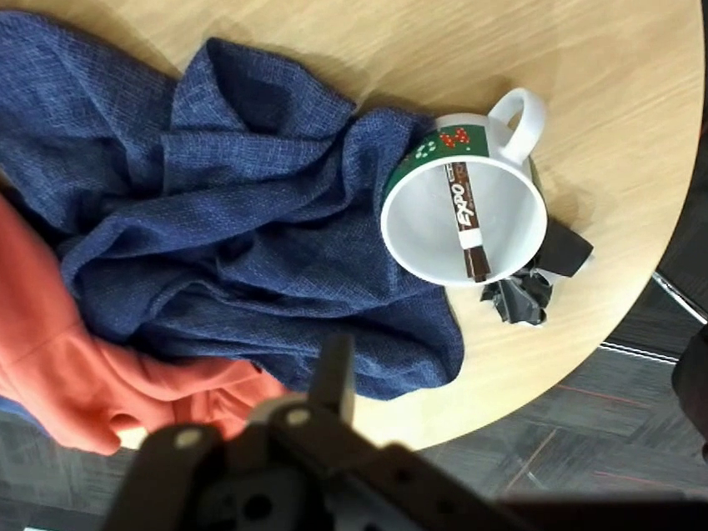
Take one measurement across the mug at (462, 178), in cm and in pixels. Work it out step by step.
Real size ≈ 12.9 cm
Edges: (461, 114), (465, 285)
Size in the image = sqrt((465 - 461)^2 + (285 - 114)^2) = 171 px
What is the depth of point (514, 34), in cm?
43.1
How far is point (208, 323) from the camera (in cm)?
55.2
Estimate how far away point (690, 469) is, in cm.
215.2
